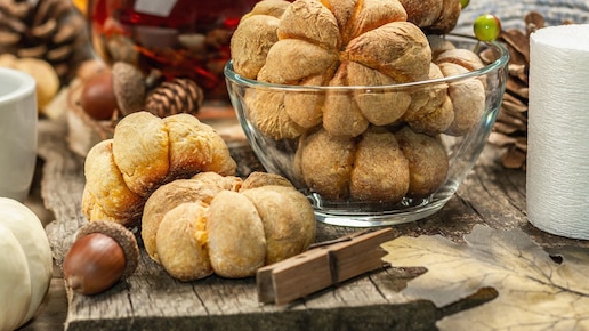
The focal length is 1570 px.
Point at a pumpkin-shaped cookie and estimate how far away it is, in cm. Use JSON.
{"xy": [226, 225], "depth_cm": 58.0}
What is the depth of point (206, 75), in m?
0.752
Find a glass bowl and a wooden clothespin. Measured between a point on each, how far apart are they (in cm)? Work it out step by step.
Glass bowl: at (382, 148), depth ≈ 61.2 cm
Wooden clothespin: at (322, 266), depth ≈ 57.4 cm
Difference across the image ≈ 4.9 cm
Depth difference = 61.2 - 57.4 = 3.8 cm
Straight-line distance = sqrt(difference across the image^2 + depth difference^2) = sqrt(4.9^2 + 3.8^2) = 6.2 cm
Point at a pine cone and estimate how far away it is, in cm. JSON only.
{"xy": [516, 95], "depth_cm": 70.3}
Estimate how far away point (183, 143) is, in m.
0.623
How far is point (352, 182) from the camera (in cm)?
61.8
